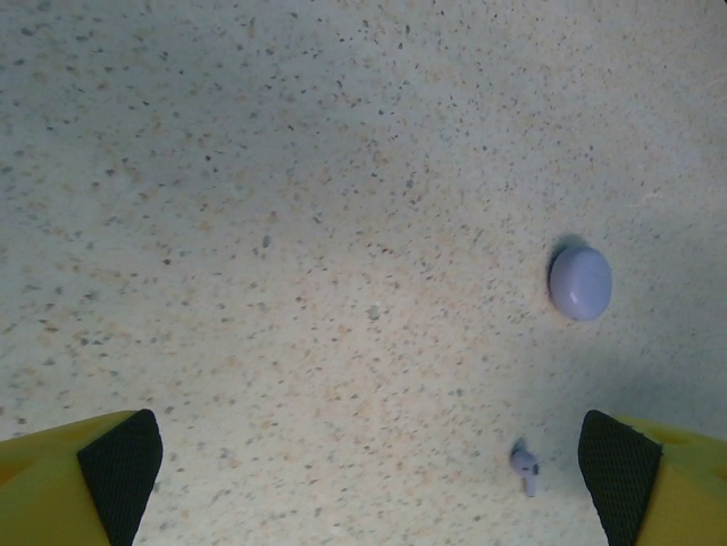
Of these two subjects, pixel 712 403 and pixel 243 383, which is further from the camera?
pixel 712 403

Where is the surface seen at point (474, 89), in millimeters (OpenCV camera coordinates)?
(66, -108, 261)

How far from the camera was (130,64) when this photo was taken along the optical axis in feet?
0.551

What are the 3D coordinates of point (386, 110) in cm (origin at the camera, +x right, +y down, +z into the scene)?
(1.2, -8.3, 22.8)

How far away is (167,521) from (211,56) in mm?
187

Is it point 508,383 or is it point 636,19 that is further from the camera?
point 636,19

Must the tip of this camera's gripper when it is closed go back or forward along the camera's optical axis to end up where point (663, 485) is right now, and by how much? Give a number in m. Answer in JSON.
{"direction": "back", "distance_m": 0.023}

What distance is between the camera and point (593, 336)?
31.4cm

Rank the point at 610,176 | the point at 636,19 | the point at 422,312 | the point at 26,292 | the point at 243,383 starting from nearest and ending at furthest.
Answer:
the point at 26,292, the point at 243,383, the point at 422,312, the point at 610,176, the point at 636,19

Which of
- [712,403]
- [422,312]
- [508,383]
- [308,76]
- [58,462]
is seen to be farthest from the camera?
[712,403]

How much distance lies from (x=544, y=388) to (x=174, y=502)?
0.223m

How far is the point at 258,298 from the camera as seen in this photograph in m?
0.191

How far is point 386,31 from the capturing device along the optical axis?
0.230 meters

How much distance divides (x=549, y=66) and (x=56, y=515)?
0.339 meters

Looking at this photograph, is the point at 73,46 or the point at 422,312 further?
the point at 422,312

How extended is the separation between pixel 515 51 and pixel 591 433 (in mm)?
263

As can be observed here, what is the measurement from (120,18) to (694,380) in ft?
1.599

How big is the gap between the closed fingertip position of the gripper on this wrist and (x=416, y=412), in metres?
0.146

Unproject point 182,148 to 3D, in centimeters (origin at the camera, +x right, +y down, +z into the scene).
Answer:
(-7.3, -5.0, 17.7)

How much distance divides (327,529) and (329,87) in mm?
208

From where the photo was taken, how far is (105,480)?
0.252ft

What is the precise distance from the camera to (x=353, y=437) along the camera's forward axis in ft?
0.695

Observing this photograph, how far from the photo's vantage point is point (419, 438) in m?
0.232

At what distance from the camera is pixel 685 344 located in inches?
15.11

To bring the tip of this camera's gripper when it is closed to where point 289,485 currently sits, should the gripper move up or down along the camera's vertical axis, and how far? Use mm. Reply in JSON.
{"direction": "down", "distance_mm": 60}

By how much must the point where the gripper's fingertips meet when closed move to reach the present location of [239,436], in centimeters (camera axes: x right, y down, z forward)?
(-5.3, 3.4, 9.1)

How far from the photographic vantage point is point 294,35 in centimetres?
20.3
